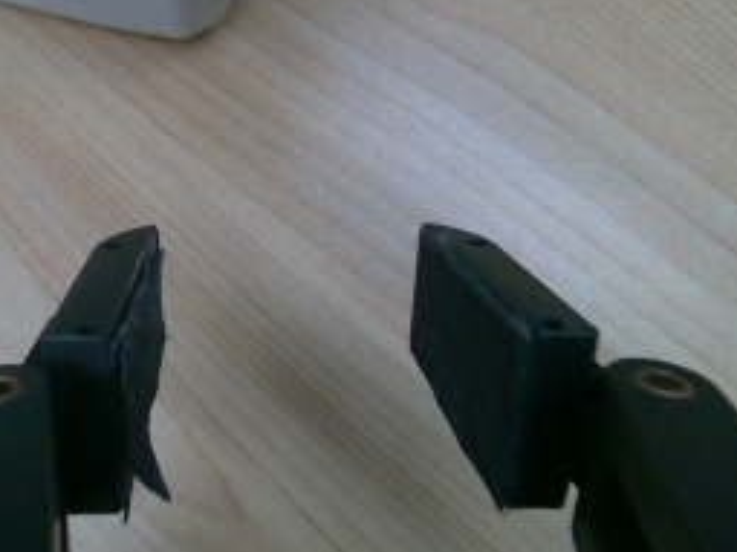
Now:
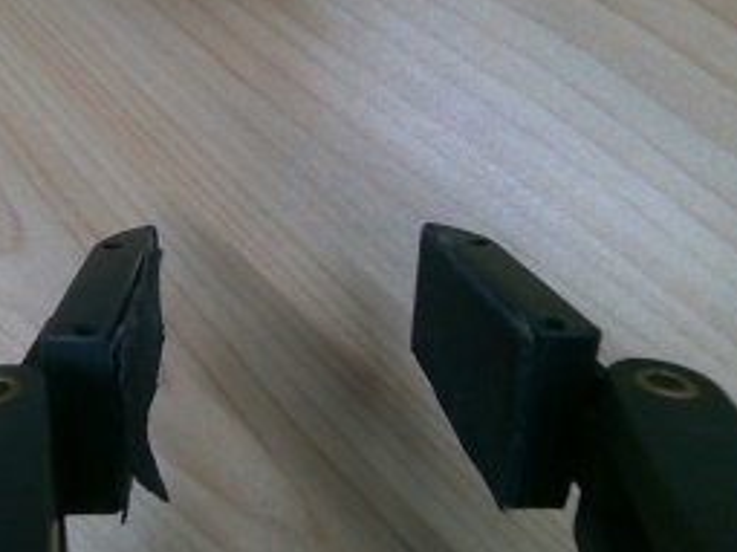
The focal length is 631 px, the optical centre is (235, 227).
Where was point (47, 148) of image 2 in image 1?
[7, 195]
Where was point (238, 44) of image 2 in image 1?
[167, 104]
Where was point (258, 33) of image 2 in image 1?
[184, 94]
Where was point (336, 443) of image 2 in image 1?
[251, 436]
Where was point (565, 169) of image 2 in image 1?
[437, 202]
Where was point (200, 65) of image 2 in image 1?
[136, 122]
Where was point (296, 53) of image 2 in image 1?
[215, 111]
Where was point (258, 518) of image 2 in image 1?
[187, 502]
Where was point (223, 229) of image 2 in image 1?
hidden
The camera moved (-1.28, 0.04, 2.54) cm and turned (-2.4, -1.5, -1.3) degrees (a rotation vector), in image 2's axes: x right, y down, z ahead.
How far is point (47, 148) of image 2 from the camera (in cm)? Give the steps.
Match in image 1: (7, 195)
Lens distortion: small
Corrected for the turn = (7, 195) rotated by (2.4, 1.5, 1.3) degrees = (26, 164)
Parallax in x = 26 - 47 = -21 px
Pixels from centre = 26 - 235 = -209 px
Depth = (focal length * move right - pixels from centre * move ahead) / parallax = (631 * (-1.28) - (-209) * 2.54) / (-21) = (-807.68 - (-530.86)) / (-21) = -276.82 / (-21) = 13.2 cm
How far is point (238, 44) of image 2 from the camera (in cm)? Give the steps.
Match in image 1: (167, 104)
Lens distortion: small
Corrected for the turn = (167, 104) rotated by (2.4, 1.5, 1.3) degrees = (186, 75)
Parallax in x = 186 - 238 = -52 px
Pixels from centre = 186 - 235 = -49 px
Depth = (focal length * move right - pixels from centre * move ahead) / parallax = (631 * (-1.28) - (-49) * 2.54) / (-52) = (-807.68 - (-124.46)) / (-52) = -683.22 / (-52) = 13.1 cm
